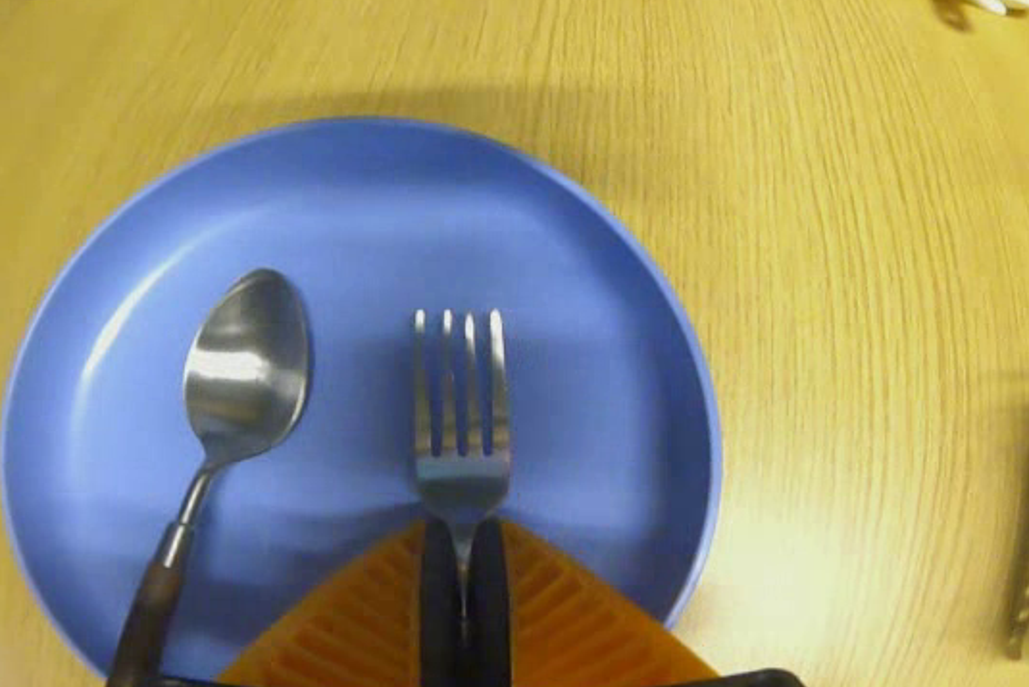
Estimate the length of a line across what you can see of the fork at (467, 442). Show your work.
True size ≈ 2.4 cm
Endpoints: (413, 444), (508, 442)
Size in pixels = √((508 − 413)² + (444 − 442)²) = 95 px
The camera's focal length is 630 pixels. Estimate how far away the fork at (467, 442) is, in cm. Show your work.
Distance = focal length × true size / size in pixels = 630 × 2.4 / 95 = 15.9 cm
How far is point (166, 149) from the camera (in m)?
0.231
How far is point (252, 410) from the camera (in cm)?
16.8
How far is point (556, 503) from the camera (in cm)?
15.4
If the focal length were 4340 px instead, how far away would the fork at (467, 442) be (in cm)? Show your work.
Distance = focal length × true size / size in pixels = 4340 × 2.4 / 95 = 109.6 cm
